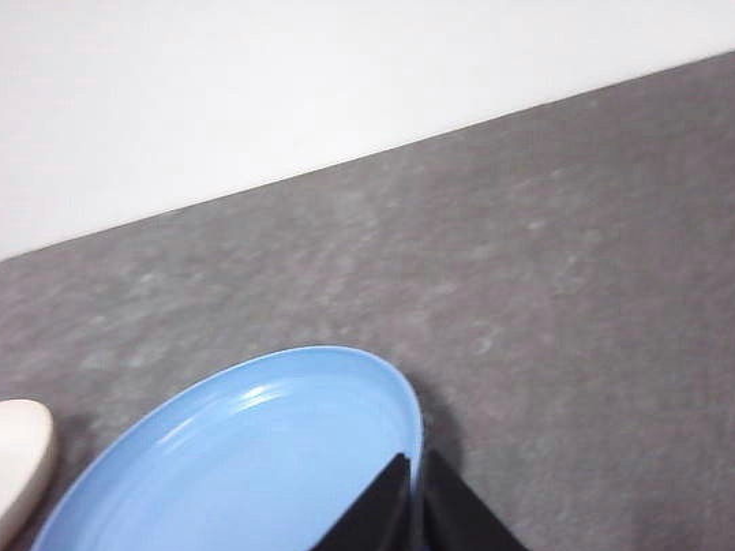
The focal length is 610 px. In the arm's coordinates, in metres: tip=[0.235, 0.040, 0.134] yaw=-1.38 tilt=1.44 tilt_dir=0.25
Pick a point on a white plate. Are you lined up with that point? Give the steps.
White plate: pixel (4, 471)
Where the gripper would land if it went straight down: below the image
Error right in the image ≈ -0.322 m
Error up in the image ≈ 0.213 m
Image right, in the arm's axes = (cos(yaw), sin(yaw)) = (cos(-1.38), sin(-1.38)) = (0.190, -0.982)
Image up, in the arm's axes = (-sin(yaw), cos(yaw)) = (0.982, 0.190)
Move = error right * image right + error up * image up = -0.322 * (0.190, -0.982) + 0.213 * (0.982, 0.190) = (0.148, 0.357) m
Goal = tip + move = (0.235, 0.040) + (0.148, 0.357) = (0.383, 0.397) m
Distance to move = sqrt(0.148^2 + 0.357^2) = 0.386 m
Lined up (within 0.02 m)? 0.386 >= 0.02, so no
